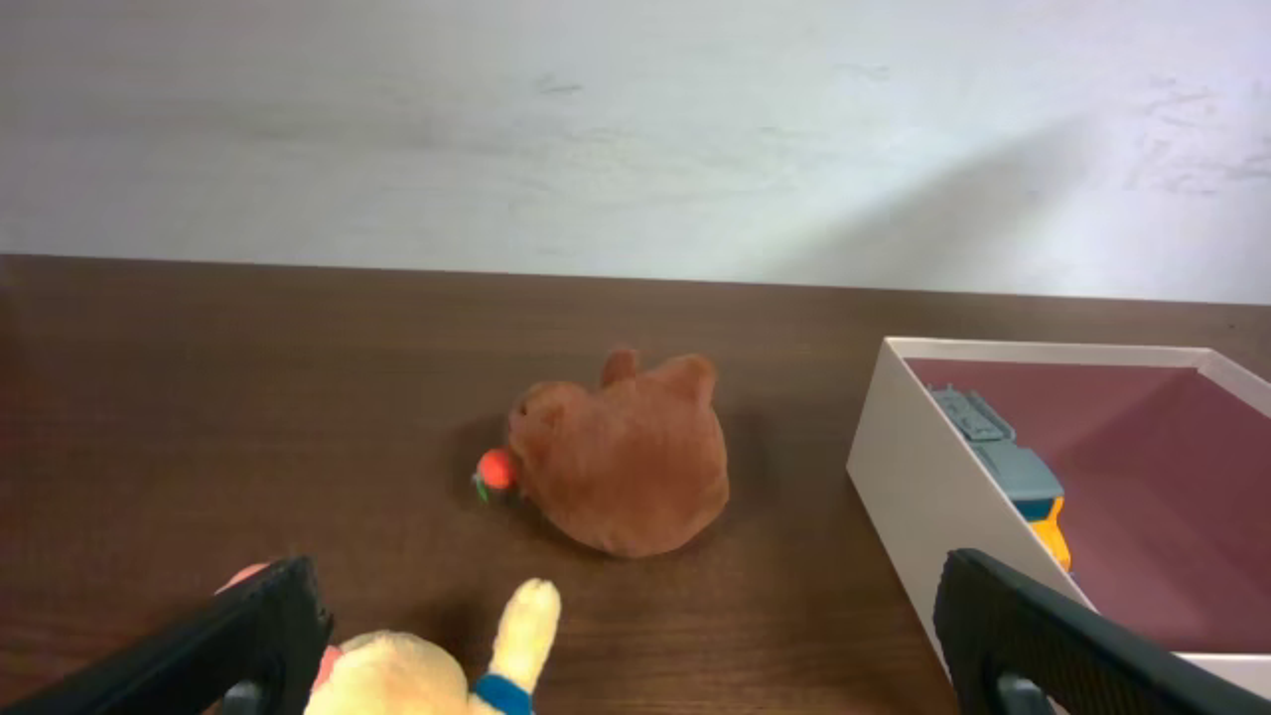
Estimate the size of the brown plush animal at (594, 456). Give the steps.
Actual size: about 9.7 cm
Opposite edges: (522, 466), (723, 441)
Size in pixels = sqrt((723 - 522)^2 + (466 - 441)^2) = 203 px
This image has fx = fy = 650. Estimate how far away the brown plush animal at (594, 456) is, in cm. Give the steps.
Distance = focal length * actual size / size in pixels = 650 * 9.7 / 203 = 31.1 cm
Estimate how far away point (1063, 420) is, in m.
0.372
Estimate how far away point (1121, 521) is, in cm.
36.7
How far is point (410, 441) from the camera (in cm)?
39.1
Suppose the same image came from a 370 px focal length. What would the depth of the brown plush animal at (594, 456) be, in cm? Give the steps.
Distance = focal length * actual size / size in pixels = 370 * 9.7 / 203 = 17.7 cm
